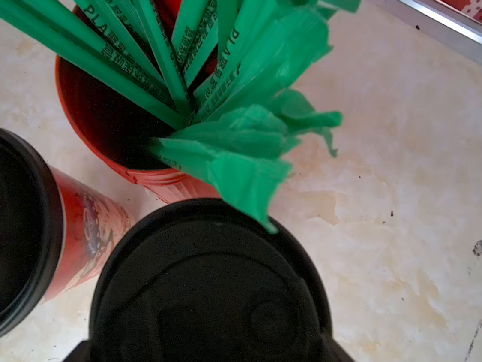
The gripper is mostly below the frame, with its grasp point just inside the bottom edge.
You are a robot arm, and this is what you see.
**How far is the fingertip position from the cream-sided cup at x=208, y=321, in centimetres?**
I estimate 1.4cm.

